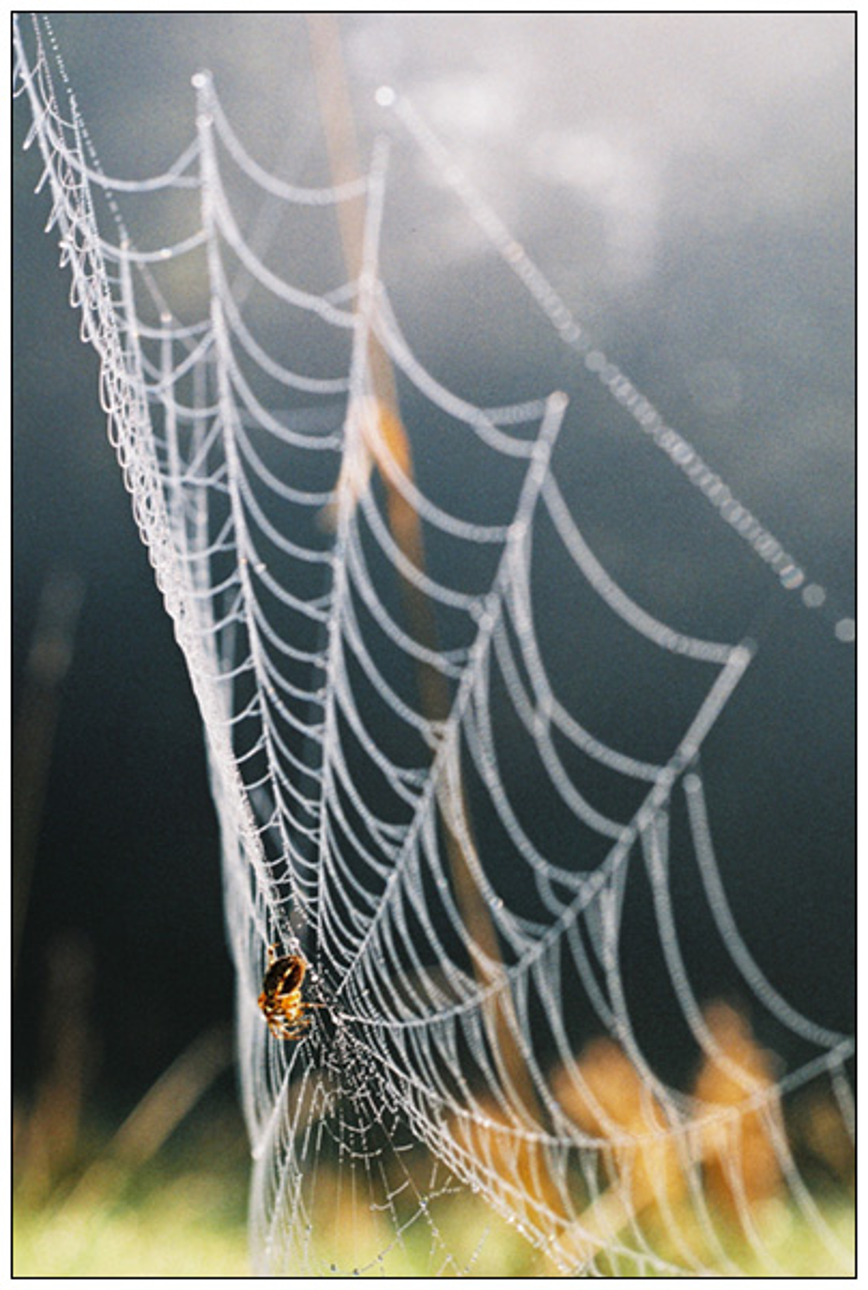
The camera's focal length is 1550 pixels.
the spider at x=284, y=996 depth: 0.187 meters.
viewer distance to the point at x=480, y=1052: 0.176 meters.
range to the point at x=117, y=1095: 0.192 meters.
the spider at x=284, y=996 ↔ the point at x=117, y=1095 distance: 0.026 meters.
